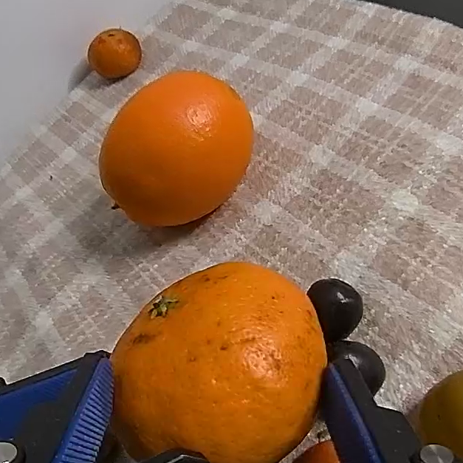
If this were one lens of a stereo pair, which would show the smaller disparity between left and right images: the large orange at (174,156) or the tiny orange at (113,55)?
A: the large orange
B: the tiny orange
B
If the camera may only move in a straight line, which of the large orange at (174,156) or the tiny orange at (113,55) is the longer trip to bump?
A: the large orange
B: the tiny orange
B
